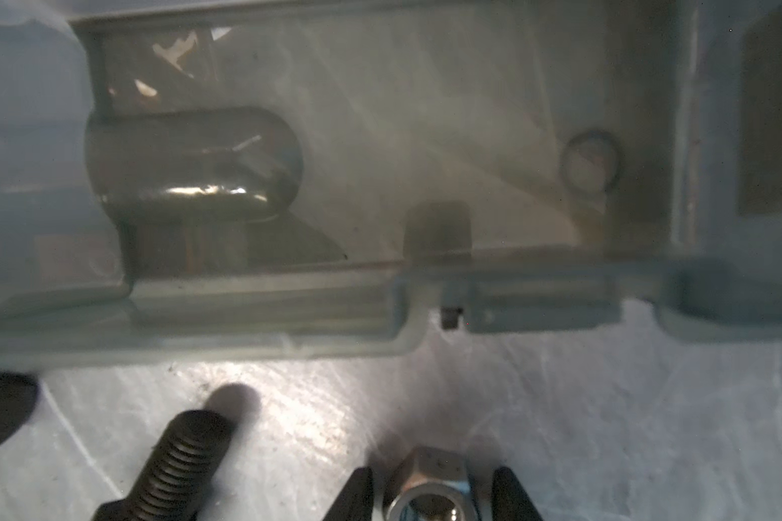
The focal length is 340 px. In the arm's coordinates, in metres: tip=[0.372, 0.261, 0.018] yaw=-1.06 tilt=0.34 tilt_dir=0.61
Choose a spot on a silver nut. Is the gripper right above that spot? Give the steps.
Silver nut: at (430, 514)
Where the gripper would land: (428, 486)
Offset right in the image ≈ 0.001 m
Offset up in the image ≈ -0.007 m
Image right, in the arm's axes = (cos(yaw), sin(yaw)) = (cos(-1.06), sin(-1.06)) = (0.489, -0.872)
Image up, in the arm's axes = (-sin(yaw), cos(yaw)) = (0.872, 0.489)
Move = offset right × image right + offset up × image up = 0.001 × (0.489, -0.872) + (-0.007) × (0.872, 0.489) = (-0.006, -0.004) m
Target = tip + move = (0.372, 0.261) + (-0.006, -0.004) = (0.366, 0.257) m
Distance to move = √((-0.006)² + (-0.004)²) = 0.007 m
Lined up (within 0.02 m)? 0.007 < 0.02, so yes
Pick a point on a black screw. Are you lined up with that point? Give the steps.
Black screw: at (164, 496)
Where the gripper would land: (428, 486)
Offset right in the image ≈ -0.065 m
Offset up in the image ≈ 0.004 m
Image right, in the arm's axes = (cos(yaw), sin(yaw)) = (cos(-1.06), sin(-1.06)) = (0.489, -0.872)
Image up, in the arm's axes = (-sin(yaw), cos(yaw)) = (0.872, 0.489)
Move = offset right × image right + offset up × image up = -0.065 × (0.489, -0.872) + 0.004 × (0.872, 0.489) = (-0.028, 0.059) m
Target = tip + move = (0.372, 0.261) + (-0.028, 0.059) = (0.344, 0.320) m
Distance to move = √((-0.028)² + 0.059²) = 0.065 m
Lined up (within 0.02 m)? 0.065 ≥ 0.02, so no
